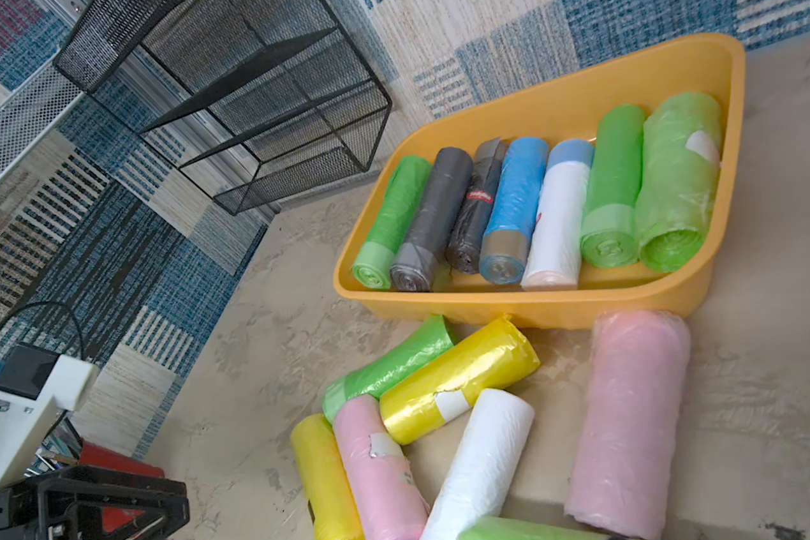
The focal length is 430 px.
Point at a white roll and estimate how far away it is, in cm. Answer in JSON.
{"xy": [501, 418], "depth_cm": 32.0}
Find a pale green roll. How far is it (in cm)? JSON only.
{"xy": [607, 229], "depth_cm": 33.6}
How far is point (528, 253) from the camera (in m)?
0.39
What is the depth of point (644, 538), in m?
0.24
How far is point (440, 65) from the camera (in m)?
0.56
